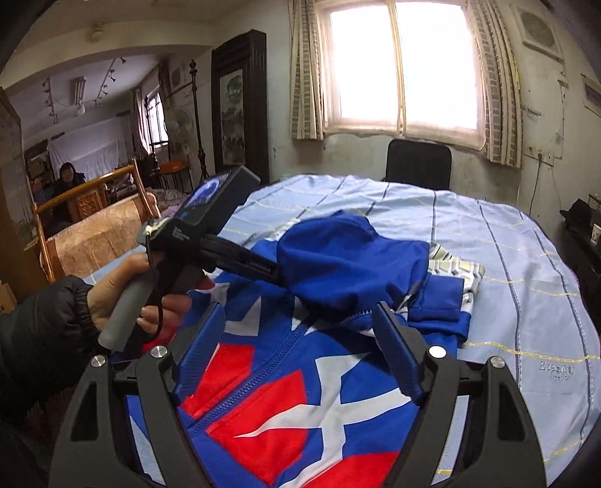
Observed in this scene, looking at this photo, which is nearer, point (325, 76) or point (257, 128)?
point (325, 76)

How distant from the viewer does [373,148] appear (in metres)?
1.43

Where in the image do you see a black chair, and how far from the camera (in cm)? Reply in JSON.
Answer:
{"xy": [419, 165], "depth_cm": 124.7}

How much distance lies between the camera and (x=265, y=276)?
0.736 feet

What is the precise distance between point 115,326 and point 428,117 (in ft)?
5.51

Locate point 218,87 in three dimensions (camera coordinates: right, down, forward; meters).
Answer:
(-0.740, -1.490, 1.704)

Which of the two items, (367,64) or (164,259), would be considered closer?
(164,259)

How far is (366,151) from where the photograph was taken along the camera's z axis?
1.47 m

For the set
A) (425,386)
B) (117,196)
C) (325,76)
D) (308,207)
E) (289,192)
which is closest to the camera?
(425,386)

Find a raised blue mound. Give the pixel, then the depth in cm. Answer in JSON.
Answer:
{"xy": [349, 263], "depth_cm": 24.2}

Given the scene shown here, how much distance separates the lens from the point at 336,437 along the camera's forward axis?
0.14 m

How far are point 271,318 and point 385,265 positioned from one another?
0.515 feet

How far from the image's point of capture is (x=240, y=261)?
0.663 feet

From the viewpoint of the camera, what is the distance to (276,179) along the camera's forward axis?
6.569ft

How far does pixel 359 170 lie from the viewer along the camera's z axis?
1.55 m

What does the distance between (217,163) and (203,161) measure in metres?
0.28

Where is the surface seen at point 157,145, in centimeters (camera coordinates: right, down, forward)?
(-224.1, -161.6, 296.4)

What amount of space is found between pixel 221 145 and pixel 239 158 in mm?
290

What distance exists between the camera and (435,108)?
109.4 centimetres

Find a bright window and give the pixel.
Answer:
(402, 64)
